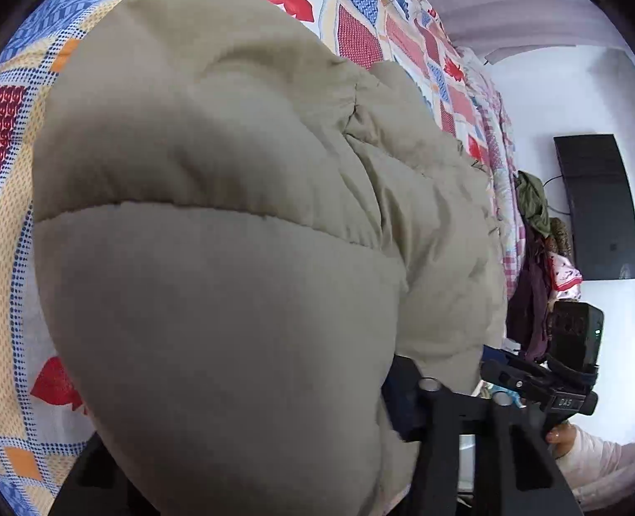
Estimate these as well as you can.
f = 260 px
> In this image, which is closer: the spot at x=285, y=209 or the spot at x=149, y=258?
spot at x=149, y=258
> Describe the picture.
A puffy beige padded item lies on colorful patterned bedding, with black gripper parts at the bottom and a dark screen on the wall to the right.
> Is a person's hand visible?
Yes, part of a hand is visible at the lower right.
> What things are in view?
A puffy beige padded item, patterned bedding, a dark screen on a white wall, a pile of clothes, black gripper parts and a person's hand.
